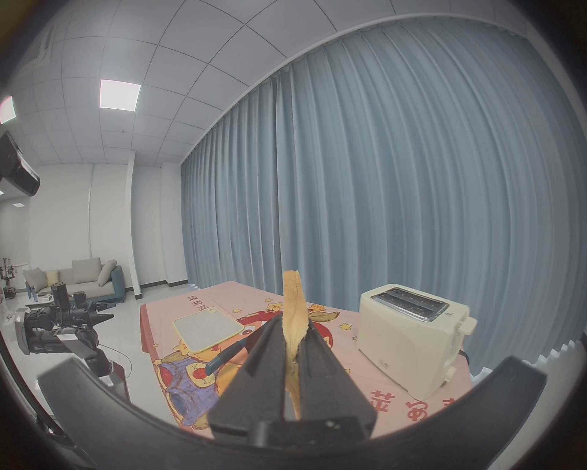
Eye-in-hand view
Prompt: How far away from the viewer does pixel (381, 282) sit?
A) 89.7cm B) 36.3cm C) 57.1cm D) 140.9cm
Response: A

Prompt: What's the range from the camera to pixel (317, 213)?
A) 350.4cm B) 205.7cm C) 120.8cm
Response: C

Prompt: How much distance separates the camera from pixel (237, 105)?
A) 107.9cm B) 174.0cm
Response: B

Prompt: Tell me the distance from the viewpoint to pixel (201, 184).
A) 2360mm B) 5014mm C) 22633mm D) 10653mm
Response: A

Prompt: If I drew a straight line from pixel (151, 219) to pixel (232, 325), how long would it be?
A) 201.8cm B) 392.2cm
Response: B

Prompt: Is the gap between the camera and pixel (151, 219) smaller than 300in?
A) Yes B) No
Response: A

